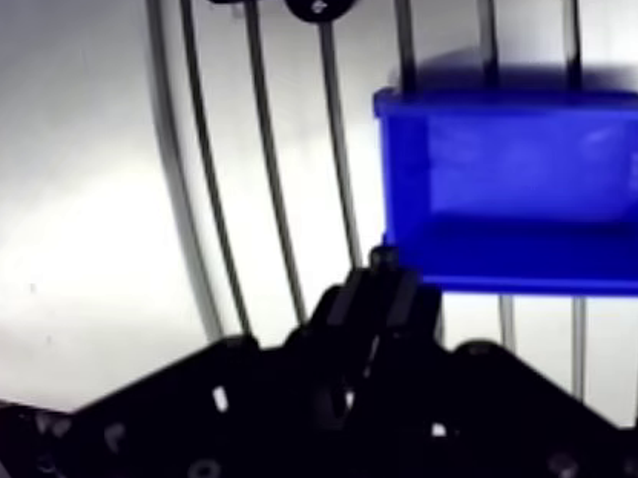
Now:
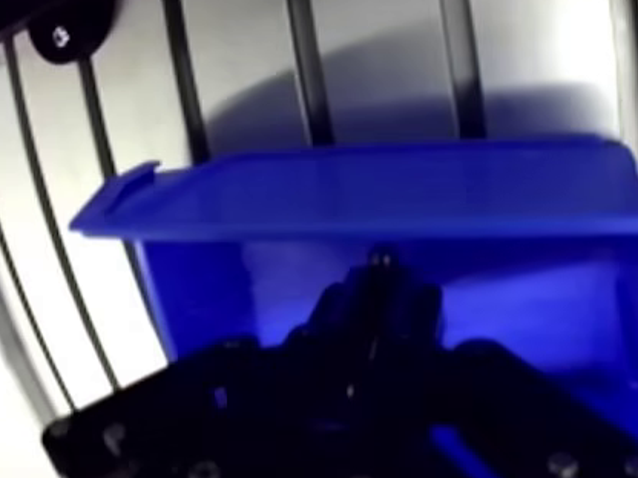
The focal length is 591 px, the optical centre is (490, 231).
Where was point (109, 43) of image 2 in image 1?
[348, 14]
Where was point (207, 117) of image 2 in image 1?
[418, 65]
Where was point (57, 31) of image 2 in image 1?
[317, 2]
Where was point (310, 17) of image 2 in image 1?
[488, 17]
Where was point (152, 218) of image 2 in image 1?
[437, 104]
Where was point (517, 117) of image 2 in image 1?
[597, 80]
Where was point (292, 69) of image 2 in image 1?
[476, 43]
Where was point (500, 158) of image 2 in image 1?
[596, 96]
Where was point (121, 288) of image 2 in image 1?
[321, 174]
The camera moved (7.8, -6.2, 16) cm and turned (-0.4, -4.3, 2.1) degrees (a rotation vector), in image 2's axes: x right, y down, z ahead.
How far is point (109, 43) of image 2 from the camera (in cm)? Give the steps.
In image 1: (348, 14)
Lens distortion: too large to triangulate
Depth by eye ≈ 18.0 cm
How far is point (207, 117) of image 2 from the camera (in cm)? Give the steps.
In image 1: (418, 65)
Lens distortion: too large to triangulate
Depth by eye ≈ 18.7 cm
